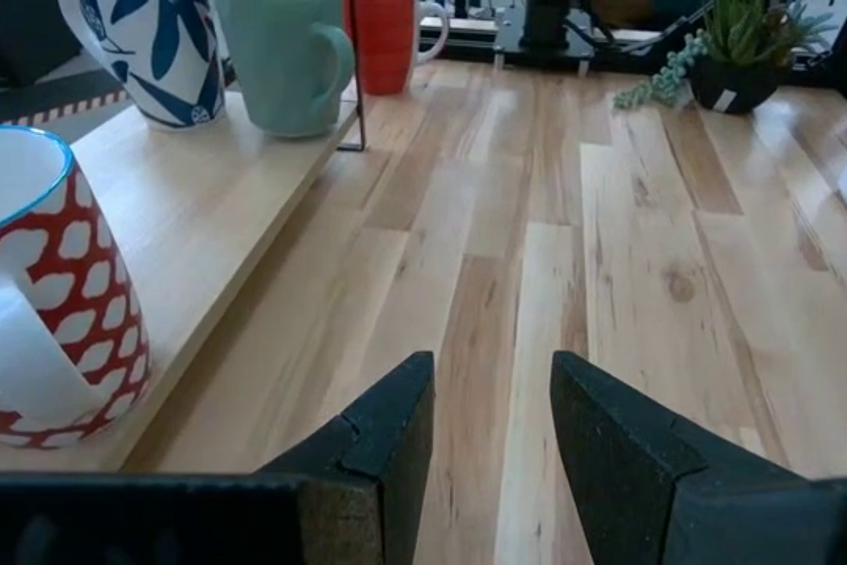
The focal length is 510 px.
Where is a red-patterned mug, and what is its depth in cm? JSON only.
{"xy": [47, 335], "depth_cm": 14.1}
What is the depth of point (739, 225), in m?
0.40
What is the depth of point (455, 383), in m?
0.29
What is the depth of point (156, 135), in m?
0.40
